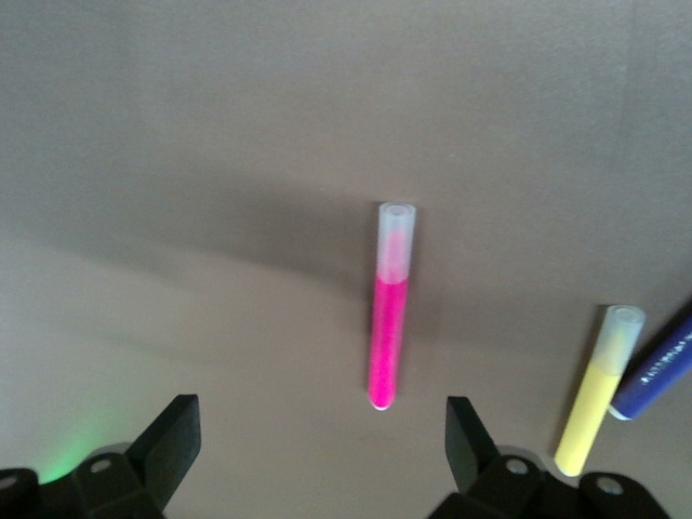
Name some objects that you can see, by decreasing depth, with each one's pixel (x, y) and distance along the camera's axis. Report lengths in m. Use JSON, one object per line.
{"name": "dark blue marker", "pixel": [671, 358], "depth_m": 0.198}
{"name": "yellow marker", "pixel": [619, 333], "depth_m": 0.194}
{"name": "pink marker", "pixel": [397, 221], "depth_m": 0.183}

